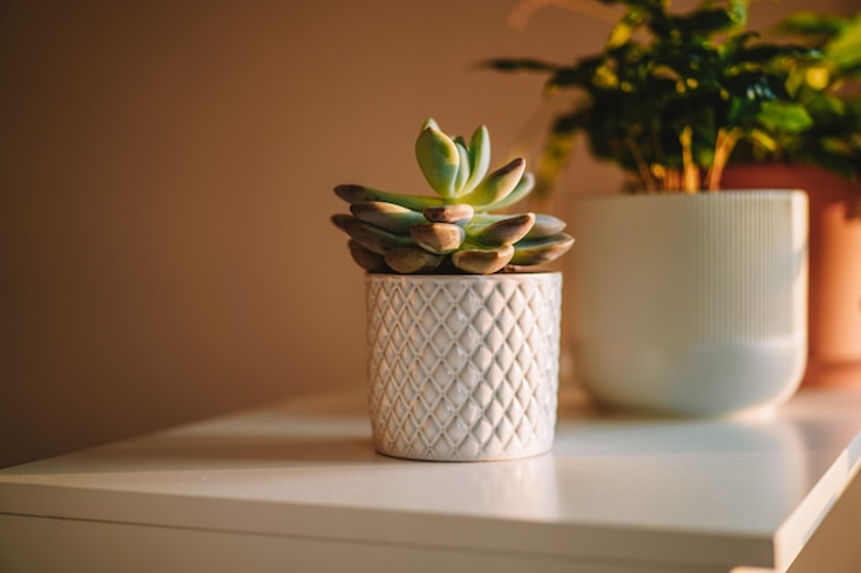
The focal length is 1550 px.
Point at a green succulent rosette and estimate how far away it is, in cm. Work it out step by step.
Location: (450, 213)
Opposite edges: (332, 219), (563, 221)
Size in pixels = sqrt((563 - 332)**2 + (221 - 219)**2) = 231 px
Actual size ~ 9.5 cm
Distance = focal length * actual size / size in pixels = 1550 * 9.5 / 231 = 63.7 cm
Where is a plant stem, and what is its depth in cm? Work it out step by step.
Location: (721, 155)
Opposite edges: (709, 190), (732, 128)
Size in pixels = sqrt((732 - 709)**2 + (190 - 128)**2) = 66 px
Actual size ~ 3.6 cm
Distance = focal length * actual size / size in pixels = 1550 * 3.6 / 66 = 84.5 cm
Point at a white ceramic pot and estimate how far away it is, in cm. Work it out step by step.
Location: (691, 298)
Opposite edges: (572, 312), (806, 287)
Size in pixels = sqrt((806 - 572)**2 + (312 - 287)**2) = 235 px
Actual size ~ 11.5 cm
Distance = focal length * actual size / size in pixels = 1550 * 11.5 / 235 = 75.9 cm
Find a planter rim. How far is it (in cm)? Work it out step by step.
Location: (461, 276)
Opposite edges: (365, 276), (561, 272)
Size in pixels = sqrt((561 - 365)**2 + (276 - 272)**2) = 196 px
Actual size ~ 8.2 cm
Distance = focal length * actual size / size in pixels = 1550 * 8.2 / 196 = 64.8 cm
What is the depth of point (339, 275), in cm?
114.7
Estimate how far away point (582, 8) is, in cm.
107.3
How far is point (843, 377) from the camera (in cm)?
87.2
